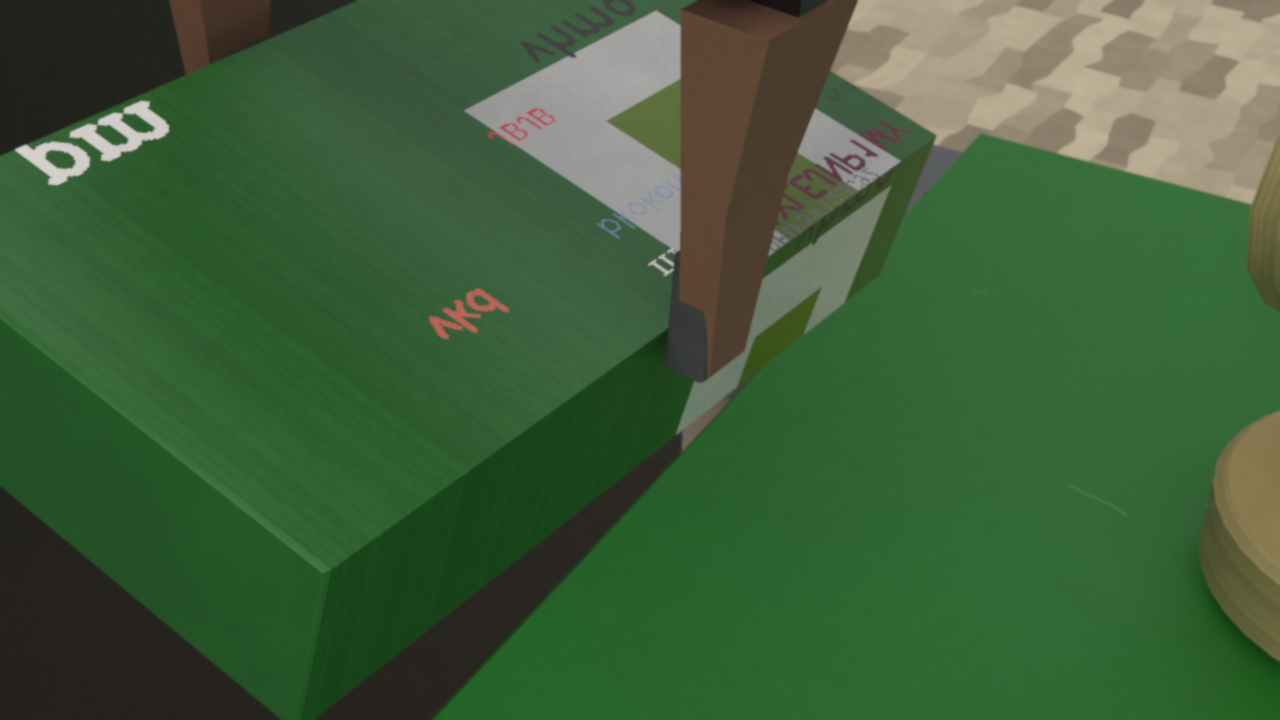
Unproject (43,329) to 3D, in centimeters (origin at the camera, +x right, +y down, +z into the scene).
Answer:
(-8.7, -0.4, 28.9)

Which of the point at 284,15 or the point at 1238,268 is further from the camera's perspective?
the point at 1238,268

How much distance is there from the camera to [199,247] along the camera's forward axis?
0.31 m

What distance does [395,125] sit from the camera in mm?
347

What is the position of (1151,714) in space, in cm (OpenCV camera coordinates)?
(16.0, 11.1, 62.0)

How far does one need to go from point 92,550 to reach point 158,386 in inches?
1.32

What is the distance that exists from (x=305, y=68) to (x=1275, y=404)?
517mm

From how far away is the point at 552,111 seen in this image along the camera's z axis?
36.2cm

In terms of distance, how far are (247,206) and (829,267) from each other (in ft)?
0.38

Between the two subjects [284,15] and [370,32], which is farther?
[284,15]

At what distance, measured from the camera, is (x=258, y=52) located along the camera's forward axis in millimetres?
354

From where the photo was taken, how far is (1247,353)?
795 millimetres

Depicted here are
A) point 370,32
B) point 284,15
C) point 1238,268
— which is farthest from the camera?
point 1238,268

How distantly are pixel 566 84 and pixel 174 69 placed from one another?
1.063 feet

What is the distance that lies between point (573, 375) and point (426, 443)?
3.0cm

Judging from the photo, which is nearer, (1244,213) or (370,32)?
(370,32)

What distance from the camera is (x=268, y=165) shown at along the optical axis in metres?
0.33

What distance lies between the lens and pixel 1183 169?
2.92 meters

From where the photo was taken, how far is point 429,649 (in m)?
0.95

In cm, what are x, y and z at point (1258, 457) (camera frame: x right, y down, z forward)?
(21.1, 3.3, 67.6)

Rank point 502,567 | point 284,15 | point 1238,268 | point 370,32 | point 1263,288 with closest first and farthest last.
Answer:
point 502,567
point 370,32
point 1263,288
point 284,15
point 1238,268

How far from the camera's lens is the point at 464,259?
324 mm

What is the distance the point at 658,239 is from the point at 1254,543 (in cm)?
36.5
